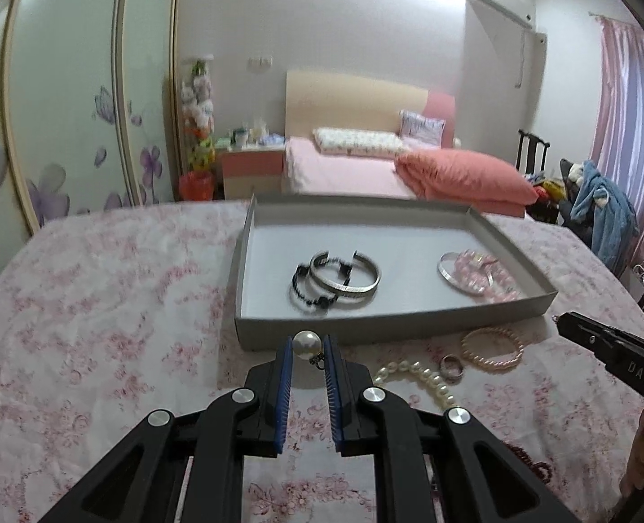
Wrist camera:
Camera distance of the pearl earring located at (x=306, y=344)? Maybe 0.12 m.
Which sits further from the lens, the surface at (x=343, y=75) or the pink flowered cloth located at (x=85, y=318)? The surface at (x=343, y=75) is the farther one.
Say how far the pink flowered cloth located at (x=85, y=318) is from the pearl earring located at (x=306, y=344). About 0.22 m.
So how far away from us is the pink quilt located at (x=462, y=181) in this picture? The depth is 1.11 m.
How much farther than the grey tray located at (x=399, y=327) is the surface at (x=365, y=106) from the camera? Something like 1.72 m.
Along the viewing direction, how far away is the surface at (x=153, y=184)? Depth: 1.51 m.
